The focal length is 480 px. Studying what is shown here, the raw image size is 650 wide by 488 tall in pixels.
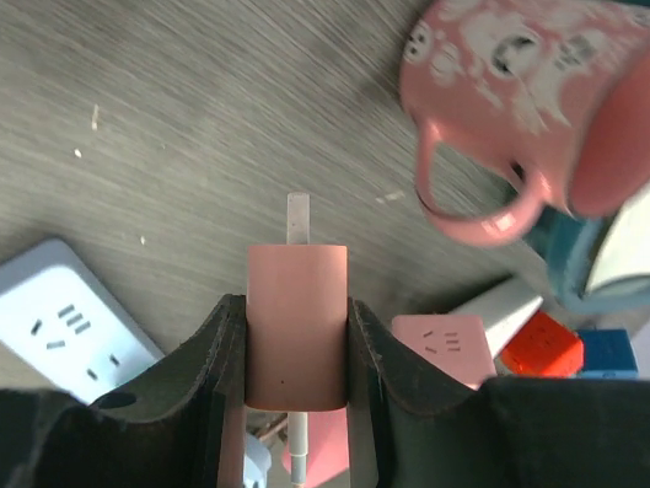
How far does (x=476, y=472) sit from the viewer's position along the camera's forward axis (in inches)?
1.82

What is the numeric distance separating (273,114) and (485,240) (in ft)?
0.396

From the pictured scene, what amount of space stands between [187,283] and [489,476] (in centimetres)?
24.8

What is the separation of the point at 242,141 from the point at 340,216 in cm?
8.9

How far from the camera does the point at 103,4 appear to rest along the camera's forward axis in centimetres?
18.3

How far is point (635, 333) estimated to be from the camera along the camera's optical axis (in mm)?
781

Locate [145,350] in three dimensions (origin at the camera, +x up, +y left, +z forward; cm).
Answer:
(-5.5, 9.3, 24.5)

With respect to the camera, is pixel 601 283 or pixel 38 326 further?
pixel 601 283

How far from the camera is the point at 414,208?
340 millimetres

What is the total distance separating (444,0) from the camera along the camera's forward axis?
0.249 metres

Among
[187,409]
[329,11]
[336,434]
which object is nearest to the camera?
[187,409]

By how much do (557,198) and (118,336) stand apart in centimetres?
21.1

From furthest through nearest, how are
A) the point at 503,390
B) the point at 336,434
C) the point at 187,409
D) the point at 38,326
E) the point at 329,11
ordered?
1. the point at 336,434
2. the point at 329,11
3. the point at 38,326
4. the point at 187,409
5. the point at 503,390

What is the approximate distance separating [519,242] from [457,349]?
180 mm

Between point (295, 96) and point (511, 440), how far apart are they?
22.9 cm

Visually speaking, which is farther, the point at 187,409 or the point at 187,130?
the point at 187,130

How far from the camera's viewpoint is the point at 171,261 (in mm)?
260

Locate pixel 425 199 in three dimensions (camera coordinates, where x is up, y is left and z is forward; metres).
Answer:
(0.021, -0.047, 0.227)

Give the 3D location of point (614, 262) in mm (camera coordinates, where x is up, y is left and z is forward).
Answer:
(-14, -216, 365)

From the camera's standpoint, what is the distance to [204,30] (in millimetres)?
207

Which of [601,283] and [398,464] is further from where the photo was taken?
[601,283]

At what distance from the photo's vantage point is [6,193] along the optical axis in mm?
199

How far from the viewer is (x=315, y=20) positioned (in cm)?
23.1
